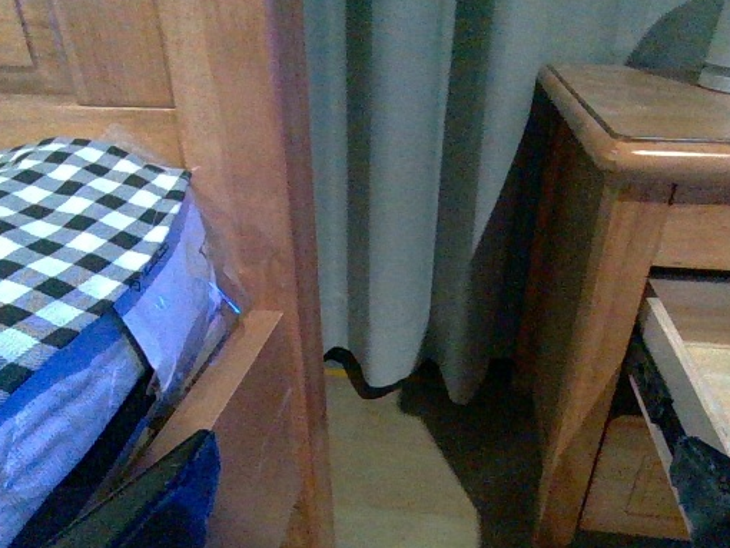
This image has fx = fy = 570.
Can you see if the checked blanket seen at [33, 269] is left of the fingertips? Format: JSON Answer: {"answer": true}
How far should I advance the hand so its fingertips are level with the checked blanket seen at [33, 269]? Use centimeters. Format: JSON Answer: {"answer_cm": 12.8}
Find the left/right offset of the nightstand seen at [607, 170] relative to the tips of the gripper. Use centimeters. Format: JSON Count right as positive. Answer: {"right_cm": 13.6}
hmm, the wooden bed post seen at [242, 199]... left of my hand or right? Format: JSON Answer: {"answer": "left"}
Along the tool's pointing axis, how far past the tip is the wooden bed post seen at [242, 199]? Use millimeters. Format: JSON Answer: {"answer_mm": 245}
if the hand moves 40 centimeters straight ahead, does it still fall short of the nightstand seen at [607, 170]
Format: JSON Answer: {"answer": false}
